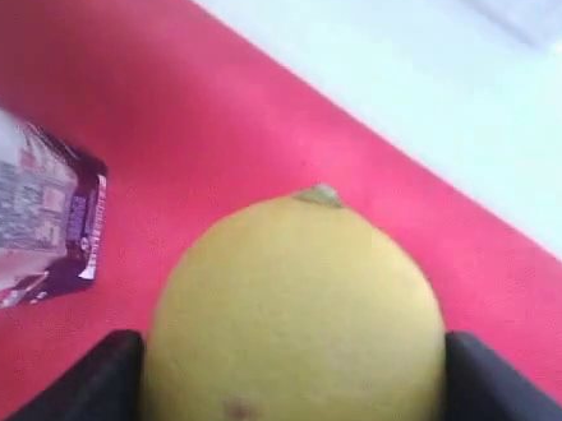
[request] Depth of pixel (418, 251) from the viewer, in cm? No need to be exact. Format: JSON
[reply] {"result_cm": 20}
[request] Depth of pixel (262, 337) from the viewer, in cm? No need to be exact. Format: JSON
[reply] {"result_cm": 9}
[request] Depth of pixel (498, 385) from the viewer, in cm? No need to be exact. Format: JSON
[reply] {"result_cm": 9}
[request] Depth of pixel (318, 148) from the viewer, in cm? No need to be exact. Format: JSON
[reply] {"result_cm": 20}
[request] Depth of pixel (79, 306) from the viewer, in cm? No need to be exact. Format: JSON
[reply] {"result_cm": 21}
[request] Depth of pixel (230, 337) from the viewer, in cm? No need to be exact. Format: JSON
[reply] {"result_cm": 9}
